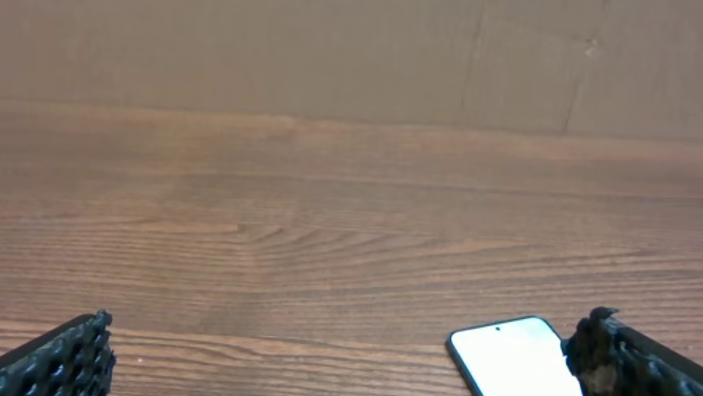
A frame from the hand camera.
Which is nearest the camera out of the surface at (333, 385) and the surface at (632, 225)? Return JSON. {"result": "surface at (333, 385)"}
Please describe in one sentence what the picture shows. The picture shows a smartphone with a bright, blank screen lying on a brown wood-grain surface between two dark, textured gripper fingers, with a plain brown board behind.
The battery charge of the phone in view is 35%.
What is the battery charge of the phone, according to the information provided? The battery charge of the phone is 35%.
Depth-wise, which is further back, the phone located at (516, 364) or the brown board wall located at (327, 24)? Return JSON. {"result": "brown board wall"}
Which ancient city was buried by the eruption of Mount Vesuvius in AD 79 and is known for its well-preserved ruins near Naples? The ancient city was Pompeii.
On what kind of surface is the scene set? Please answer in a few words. A brown wood-grain surface.
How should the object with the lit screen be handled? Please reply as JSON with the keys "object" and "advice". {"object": "smartphone", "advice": "Grip it gently by its edges, avoid pressing on the screen, and do not drop it."}
